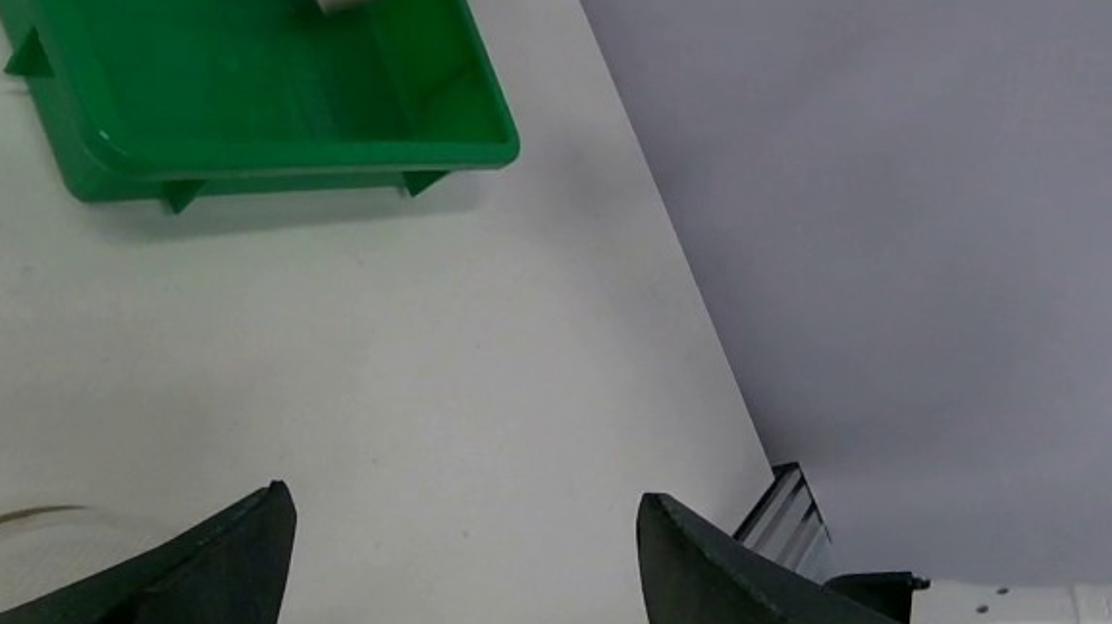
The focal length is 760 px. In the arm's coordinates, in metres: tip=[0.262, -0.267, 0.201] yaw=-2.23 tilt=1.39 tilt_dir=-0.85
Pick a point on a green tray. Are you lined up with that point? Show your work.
Green tray: at (189, 74)
Going straight down, the gripper lands at: (101, 613)
Offset right in the picture ≈ -0.018 m, after correcting for the viewing angle (in raw pixels, the point is right of the landing spot)
Offset up in the picture ≈ 0.247 m
Picture right, in the arm's axes = (cos(yaw), sin(yaw)) = (cos(-2.23), sin(-2.23)) = (-0.612, -0.790)
Picture up, in the arm's axes = (-sin(yaw), cos(yaw)) = (0.790, -0.612)
Move = offset right · picture right + offset up · picture up = -0.018 · (-0.612, -0.790) + 0.247 · (0.790, -0.612) = (0.206, -0.137) m
Goal = tip + move = (0.262, -0.267) + (0.206, -0.137) = (0.468, -0.404) m
Distance to move = √(0.206² + (-0.137)²) = 0.247 m
Lined up (within 0.02 m)? 0.247 ≥ 0.02, so no
